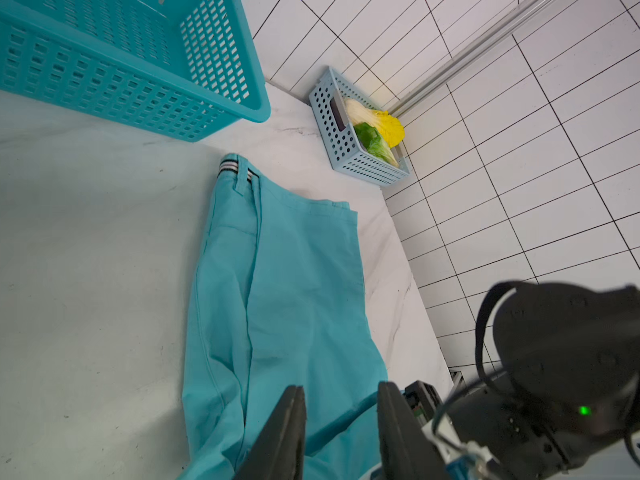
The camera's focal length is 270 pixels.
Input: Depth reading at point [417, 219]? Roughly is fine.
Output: 77 cm
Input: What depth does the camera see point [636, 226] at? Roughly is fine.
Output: 51 cm
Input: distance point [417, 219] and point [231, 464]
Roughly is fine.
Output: 78 cm
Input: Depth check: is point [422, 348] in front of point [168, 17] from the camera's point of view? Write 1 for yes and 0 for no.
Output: 0
